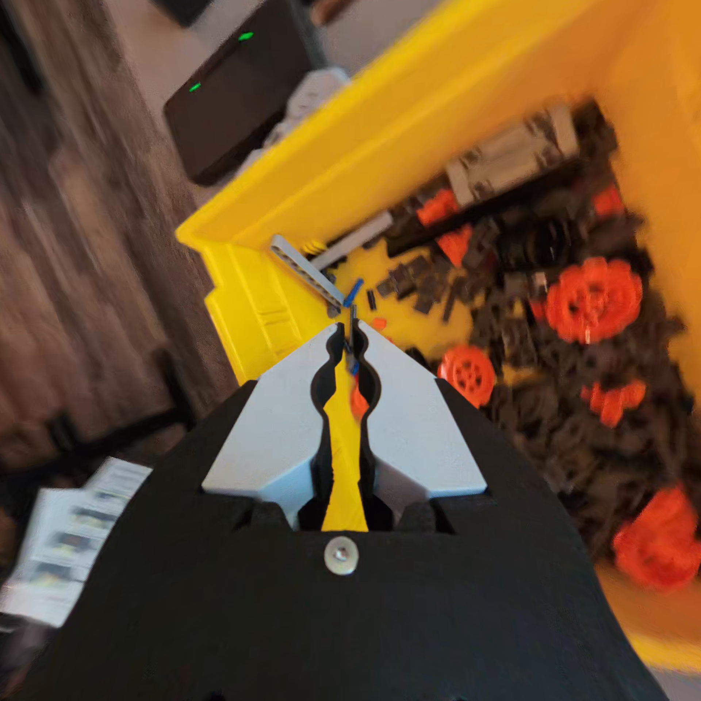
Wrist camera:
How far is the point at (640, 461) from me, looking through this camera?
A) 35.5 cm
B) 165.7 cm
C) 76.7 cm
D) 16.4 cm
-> D
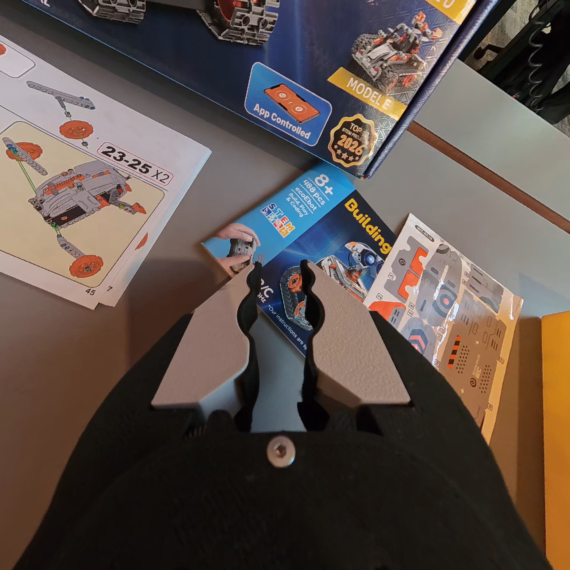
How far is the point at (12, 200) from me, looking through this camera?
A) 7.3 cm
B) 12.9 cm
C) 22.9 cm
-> B
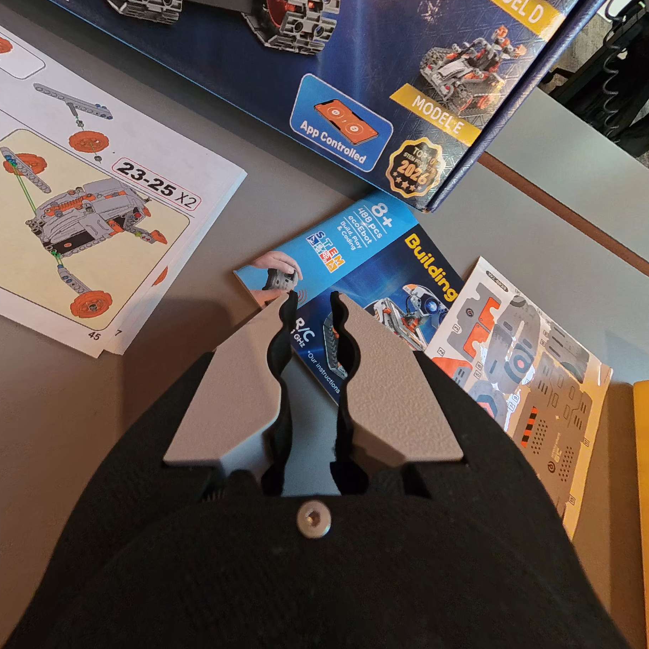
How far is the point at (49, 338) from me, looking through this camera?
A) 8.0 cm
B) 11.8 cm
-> B
